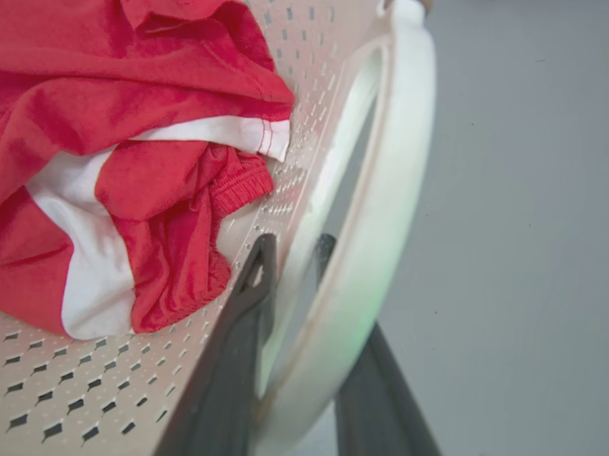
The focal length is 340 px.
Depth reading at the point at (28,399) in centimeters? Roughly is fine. 14 cm
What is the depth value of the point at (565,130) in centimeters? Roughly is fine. 53 cm
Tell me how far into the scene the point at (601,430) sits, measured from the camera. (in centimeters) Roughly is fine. 48 cm
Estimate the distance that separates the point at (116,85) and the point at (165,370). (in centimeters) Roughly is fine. 15 cm
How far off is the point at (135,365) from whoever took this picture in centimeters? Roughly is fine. 17 cm
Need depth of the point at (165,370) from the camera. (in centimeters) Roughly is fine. 17 cm
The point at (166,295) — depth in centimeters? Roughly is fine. 19 cm
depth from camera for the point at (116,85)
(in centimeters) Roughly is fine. 17 cm
